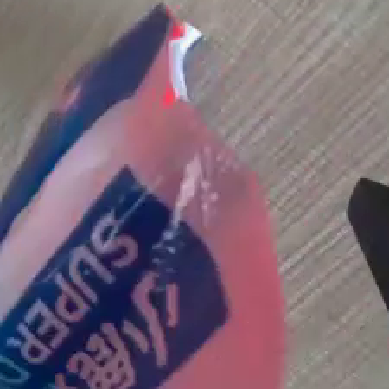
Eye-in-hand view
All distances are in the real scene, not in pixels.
How far off is point (375, 161) from point (118, 47)?
Best guess: 100 mm.
is point (322, 91) further away than 410 mm from cam
no
Give me the depth of point (39, 109).
That's 217 mm.
Checking: how far is point (375, 161) from my camera right now?
216 mm or so.
Find the real distance, not the image one, between point (322, 91) and point (339, 170).
Best guess: 30 mm.
